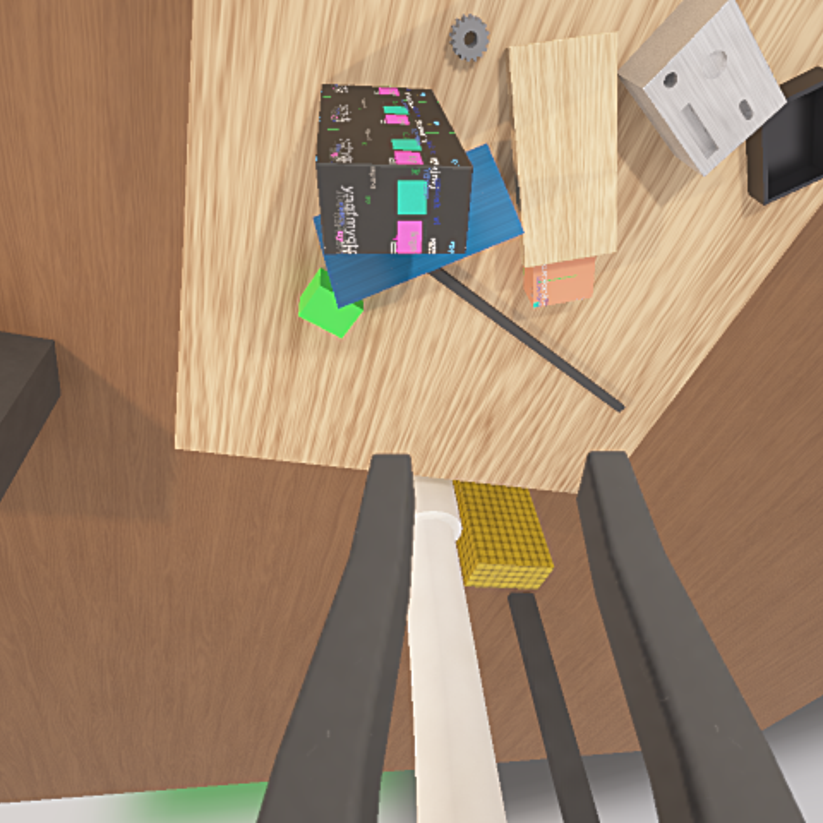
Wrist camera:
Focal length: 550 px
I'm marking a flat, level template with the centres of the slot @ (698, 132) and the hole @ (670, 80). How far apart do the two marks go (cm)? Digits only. 4.4
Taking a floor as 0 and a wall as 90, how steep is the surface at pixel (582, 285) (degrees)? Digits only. 0
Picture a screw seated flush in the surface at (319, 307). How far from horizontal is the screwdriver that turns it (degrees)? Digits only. 89
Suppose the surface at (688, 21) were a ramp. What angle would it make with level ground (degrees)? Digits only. 90
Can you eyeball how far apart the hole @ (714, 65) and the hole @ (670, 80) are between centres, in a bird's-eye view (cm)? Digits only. 2.9
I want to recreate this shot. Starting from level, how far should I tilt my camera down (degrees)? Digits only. 48
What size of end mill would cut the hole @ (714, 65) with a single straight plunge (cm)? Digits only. 1.6
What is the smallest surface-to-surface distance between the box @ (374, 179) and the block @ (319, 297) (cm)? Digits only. 9.0
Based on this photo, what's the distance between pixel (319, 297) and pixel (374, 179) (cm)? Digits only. 19.2
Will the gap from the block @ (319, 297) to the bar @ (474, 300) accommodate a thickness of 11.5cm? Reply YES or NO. NO.
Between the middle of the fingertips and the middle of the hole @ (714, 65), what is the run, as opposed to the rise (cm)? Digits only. 20.8
